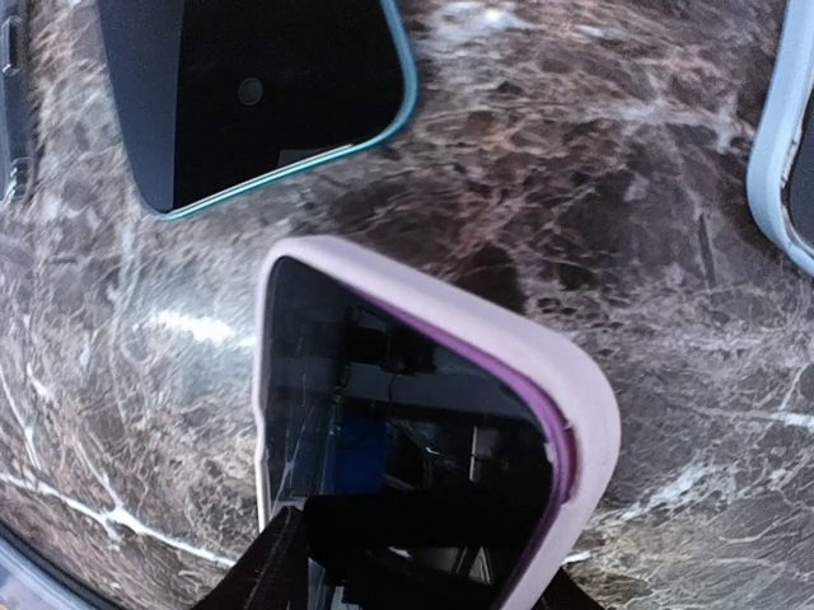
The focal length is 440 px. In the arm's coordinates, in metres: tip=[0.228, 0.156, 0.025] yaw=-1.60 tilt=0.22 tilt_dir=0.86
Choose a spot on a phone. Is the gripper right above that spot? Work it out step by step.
Phone: at (242, 94)
Where the gripper would land: (396, 527)
Error right in the picture ≈ -0.033 m
Error up in the picture ≈ 0.096 m
Picture right, in the arm's axes = (cos(yaw), sin(yaw)) = (cos(-1.60), sin(-1.60)) = (-0.029, -1.000)
Picture up, in the arm's axes = (-sin(yaw), cos(yaw)) = (1.000, -0.029)
Move = error right × picture right + error up × picture up = -0.033 × (-0.029, -1.000) + 0.096 × (1.000, -0.029) = (0.097, 0.030) m
Target = tip + move = (0.228, 0.156) + (0.097, 0.030) = (0.325, 0.186) m
Distance to move = √(0.097² + 0.030²) = 0.102 m
Lined up (within 0.02 m)? 0.102 ≥ 0.02, so no
